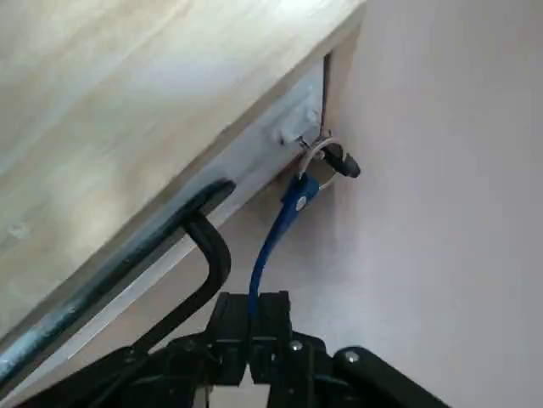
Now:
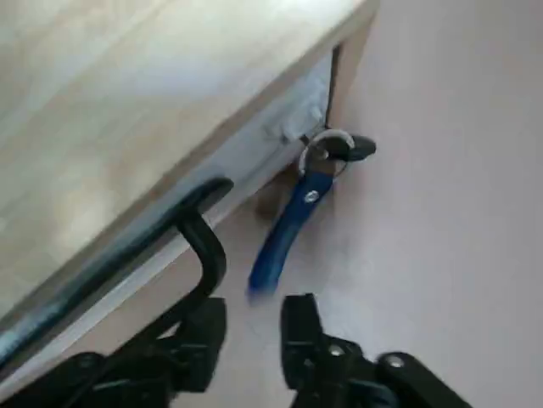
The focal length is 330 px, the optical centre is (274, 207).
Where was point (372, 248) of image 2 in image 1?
[371, 244]
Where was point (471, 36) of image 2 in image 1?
[459, 35]
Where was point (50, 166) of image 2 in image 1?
[68, 174]
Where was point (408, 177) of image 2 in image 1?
[403, 174]
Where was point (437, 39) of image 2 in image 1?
[427, 39]
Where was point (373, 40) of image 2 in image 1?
[365, 42]
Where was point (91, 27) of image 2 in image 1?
[102, 46]
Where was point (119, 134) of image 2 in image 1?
[130, 143]
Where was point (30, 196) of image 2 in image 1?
[50, 202]
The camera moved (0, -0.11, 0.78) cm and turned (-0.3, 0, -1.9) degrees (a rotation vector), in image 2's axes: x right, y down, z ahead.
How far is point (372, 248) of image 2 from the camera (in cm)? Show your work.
In image 1: (371, 244)
Lens distortion: small
Corrected for the turn = (371, 244) rotated by (0.3, 0, 1.9) degrees = (370, 245)
Disparity in y = 245 - 248 = -3 px, too small to triangulate
Depth by eye ≈ 27.9 cm
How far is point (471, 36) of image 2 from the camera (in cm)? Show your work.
In image 1: (459, 35)
Lens distortion: small
Corrected for the turn = (459, 35) rotated by (0.3, 0, 1.9) degrees = (465, 39)
Disparity in x = 465 - 471 = -6 px, too small to triangulate
Depth by eye ≈ 25.7 cm
